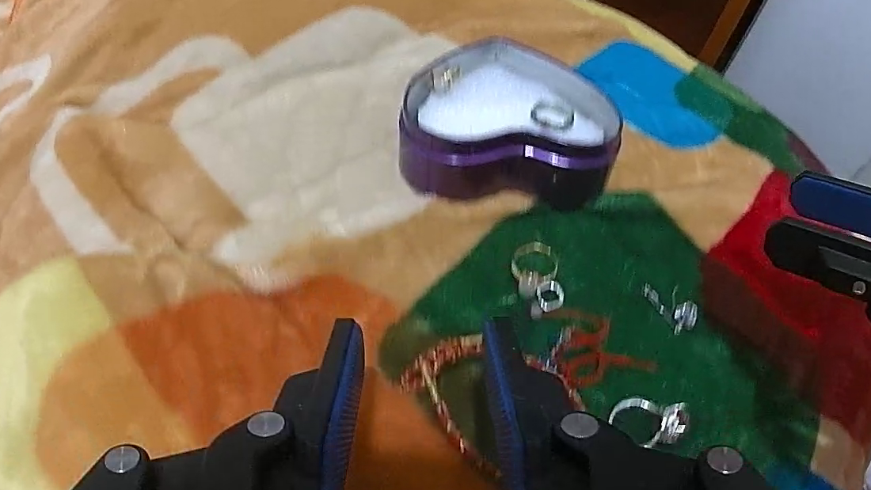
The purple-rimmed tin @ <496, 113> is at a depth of 22.8cm.
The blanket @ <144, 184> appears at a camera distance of 20.0cm.
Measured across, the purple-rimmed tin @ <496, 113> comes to 9.7cm.
